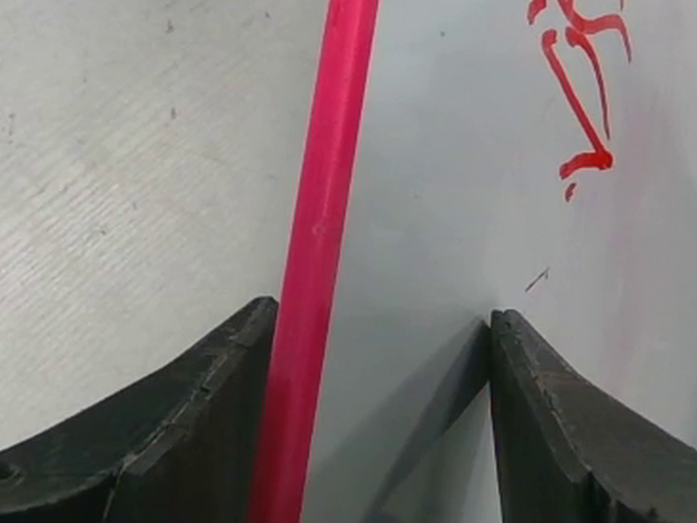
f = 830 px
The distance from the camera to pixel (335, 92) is 122 millimeters.
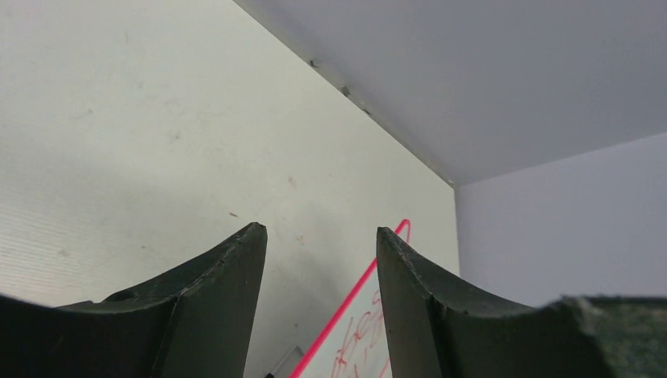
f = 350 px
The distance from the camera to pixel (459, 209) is 1088 millimeters.
